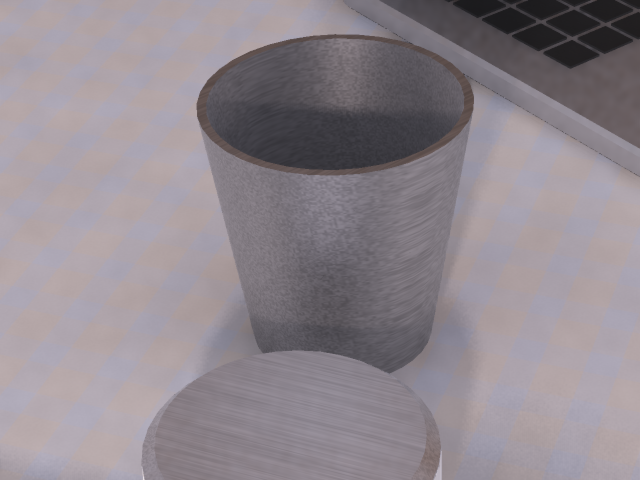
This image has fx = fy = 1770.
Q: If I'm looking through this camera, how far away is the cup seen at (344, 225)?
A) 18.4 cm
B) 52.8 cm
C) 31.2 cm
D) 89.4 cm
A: B
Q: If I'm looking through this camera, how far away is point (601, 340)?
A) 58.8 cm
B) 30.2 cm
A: A
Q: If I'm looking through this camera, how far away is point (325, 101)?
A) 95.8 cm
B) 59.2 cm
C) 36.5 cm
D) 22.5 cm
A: B
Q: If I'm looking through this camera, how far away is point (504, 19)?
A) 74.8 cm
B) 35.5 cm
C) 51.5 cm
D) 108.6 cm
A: A
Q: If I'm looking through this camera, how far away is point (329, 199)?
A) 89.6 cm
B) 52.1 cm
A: B
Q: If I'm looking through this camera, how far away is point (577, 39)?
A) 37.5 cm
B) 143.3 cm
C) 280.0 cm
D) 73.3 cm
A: D
